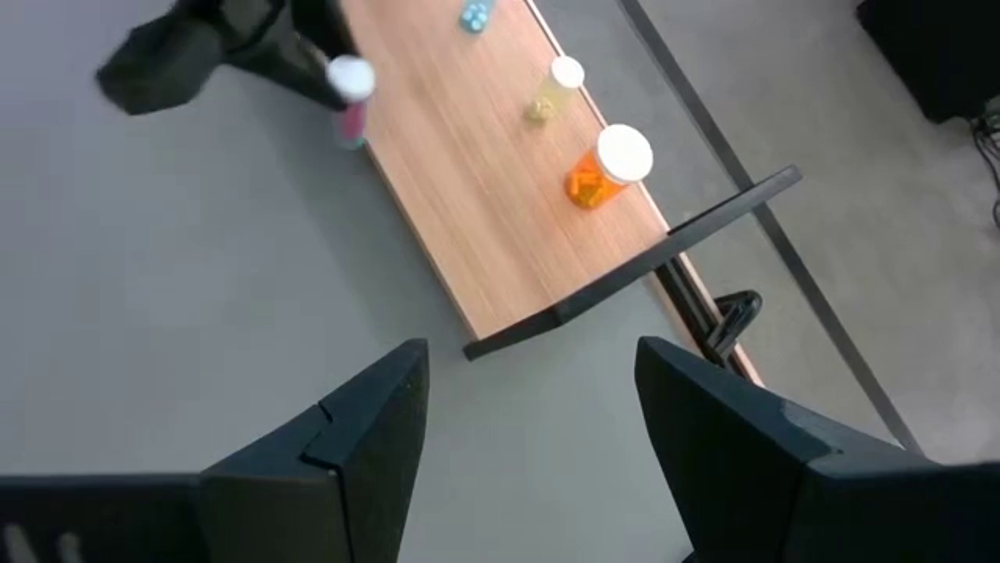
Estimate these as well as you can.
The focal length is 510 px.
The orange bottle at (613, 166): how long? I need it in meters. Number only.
0.073
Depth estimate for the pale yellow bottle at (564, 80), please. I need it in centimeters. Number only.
37.3
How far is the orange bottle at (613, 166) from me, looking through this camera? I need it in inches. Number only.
14.2
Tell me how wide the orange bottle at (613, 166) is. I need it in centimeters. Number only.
3.7
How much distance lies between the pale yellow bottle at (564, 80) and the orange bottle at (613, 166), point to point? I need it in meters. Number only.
0.075
